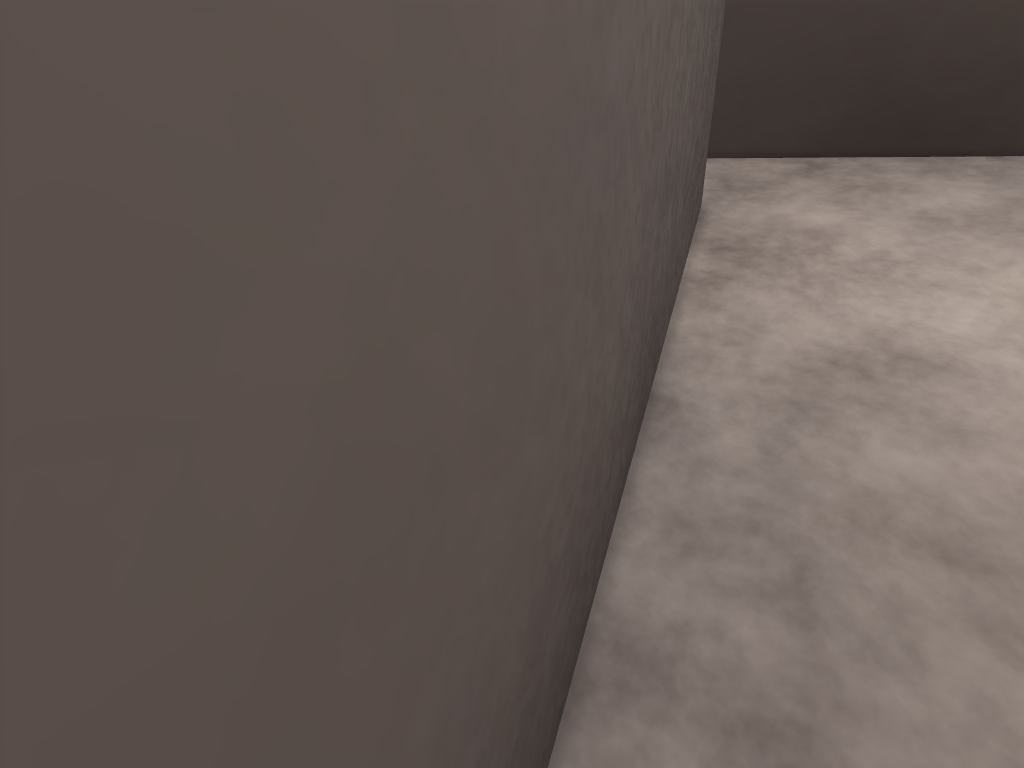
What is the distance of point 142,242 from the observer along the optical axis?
10.9cm

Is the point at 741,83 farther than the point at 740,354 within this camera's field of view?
Yes

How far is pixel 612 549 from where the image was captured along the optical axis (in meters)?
0.898

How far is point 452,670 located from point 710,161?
2288mm

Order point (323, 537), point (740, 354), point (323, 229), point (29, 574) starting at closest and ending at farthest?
point (29, 574) < point (323, 229) < point (323, 537) < point (740, 354)

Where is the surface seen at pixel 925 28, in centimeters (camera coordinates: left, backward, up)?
(-135.4, -163.6, 116.4)

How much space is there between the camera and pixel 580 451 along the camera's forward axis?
55.7 cm

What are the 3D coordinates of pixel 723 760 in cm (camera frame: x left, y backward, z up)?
(-27.9, -66.0, -49.7)

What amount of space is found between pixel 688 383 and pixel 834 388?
0.305 m

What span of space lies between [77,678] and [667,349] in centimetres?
127.1

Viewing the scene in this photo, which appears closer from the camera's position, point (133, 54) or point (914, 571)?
point (133, 54)

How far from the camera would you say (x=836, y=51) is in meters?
1.753

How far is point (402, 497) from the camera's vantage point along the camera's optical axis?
224mm

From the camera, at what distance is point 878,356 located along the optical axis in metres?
1.153

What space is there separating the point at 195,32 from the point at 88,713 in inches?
6.14

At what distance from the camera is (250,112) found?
0.418ft

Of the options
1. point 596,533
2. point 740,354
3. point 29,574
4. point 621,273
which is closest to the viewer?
point 29,574

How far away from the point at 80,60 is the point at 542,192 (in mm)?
261

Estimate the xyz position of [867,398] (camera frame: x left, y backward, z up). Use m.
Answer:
(-0.760, -1.068, -0.031)

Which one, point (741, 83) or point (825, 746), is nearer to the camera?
point (825, 746)

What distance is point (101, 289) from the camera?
0.103 metres

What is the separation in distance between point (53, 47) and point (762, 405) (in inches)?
46.88

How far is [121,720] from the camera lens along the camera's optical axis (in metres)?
0.121
